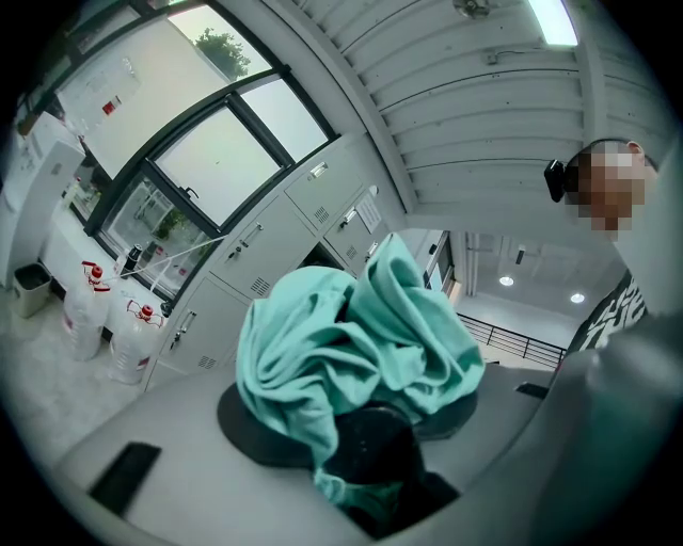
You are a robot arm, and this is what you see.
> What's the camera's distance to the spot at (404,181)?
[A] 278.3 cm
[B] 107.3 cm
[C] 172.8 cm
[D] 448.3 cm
C
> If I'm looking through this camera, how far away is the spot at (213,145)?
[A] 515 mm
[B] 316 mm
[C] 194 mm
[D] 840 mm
D
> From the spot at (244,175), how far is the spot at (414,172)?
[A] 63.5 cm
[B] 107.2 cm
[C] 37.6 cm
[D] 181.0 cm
D
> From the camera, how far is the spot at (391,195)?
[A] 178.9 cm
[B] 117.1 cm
A
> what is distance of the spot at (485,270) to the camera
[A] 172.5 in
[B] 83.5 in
A
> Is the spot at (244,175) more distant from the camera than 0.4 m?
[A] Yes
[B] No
A
